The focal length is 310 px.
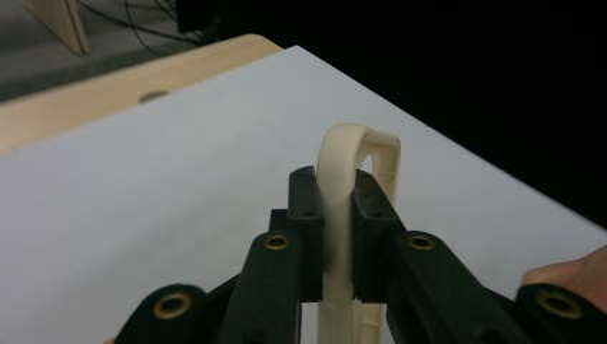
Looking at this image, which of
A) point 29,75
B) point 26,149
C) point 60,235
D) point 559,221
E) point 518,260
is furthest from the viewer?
point 29,75

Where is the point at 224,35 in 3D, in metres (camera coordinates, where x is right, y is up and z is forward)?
(-0.345, 0.597, 1.347)

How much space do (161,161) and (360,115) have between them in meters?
0.26

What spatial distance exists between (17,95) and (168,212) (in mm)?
1386

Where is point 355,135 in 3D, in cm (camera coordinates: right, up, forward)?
(1.6, 1.2, 9.7)

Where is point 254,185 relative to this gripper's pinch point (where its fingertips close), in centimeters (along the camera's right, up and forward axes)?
(-5.9, -0.6, 19.8)

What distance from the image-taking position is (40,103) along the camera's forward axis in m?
0.35

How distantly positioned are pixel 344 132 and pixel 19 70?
1.72m

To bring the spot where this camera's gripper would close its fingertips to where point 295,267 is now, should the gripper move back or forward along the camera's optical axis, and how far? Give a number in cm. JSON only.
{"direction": "back", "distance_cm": 5.1}

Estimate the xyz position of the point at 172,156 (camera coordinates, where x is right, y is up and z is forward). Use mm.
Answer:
(-132, 16, 313)

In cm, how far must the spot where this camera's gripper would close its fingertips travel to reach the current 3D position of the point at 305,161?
23.5

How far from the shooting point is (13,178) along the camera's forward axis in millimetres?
262

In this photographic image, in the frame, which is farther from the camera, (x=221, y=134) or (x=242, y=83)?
(x=242, y=83)

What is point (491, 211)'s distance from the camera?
35.2 cm

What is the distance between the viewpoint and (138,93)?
0.39 m

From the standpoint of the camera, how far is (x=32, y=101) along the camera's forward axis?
0.35 metres

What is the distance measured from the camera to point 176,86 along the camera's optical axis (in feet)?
1.37

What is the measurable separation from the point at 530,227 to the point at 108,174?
1.457 ft

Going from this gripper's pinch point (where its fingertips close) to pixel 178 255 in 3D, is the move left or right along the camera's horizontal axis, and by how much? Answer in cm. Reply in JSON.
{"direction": "left", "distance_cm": 11.1}

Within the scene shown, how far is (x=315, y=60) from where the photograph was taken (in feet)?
1.61

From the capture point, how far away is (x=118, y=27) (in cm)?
162.9

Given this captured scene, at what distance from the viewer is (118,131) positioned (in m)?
0.32

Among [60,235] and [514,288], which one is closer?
[60,235]

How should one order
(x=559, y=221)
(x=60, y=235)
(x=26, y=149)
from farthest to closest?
1. (x=559, y=221)
2. (x=26, y=149)
3. (x=60, y=235)

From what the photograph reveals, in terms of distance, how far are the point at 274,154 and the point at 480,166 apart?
266 millimetres

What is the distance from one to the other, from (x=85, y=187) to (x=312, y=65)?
1.131 ft

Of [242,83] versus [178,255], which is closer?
[178,255]
